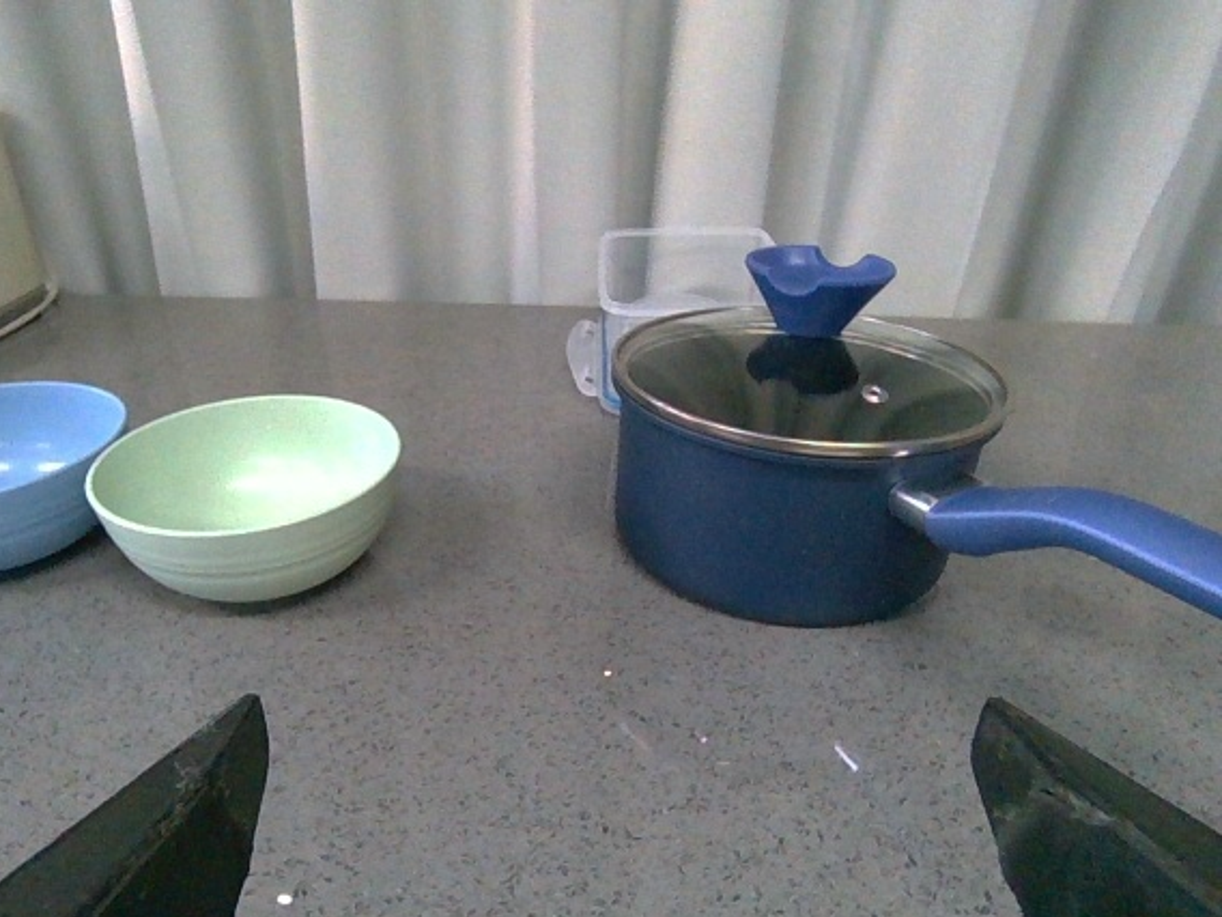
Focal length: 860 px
7.4 cm of clearance, enough for the green bowl?
(a) Yes
(b) No
Answer: b
So how far away from us is the green bowl in this picture?
(a) 22 cm
(b) 44 cm
Answer: b
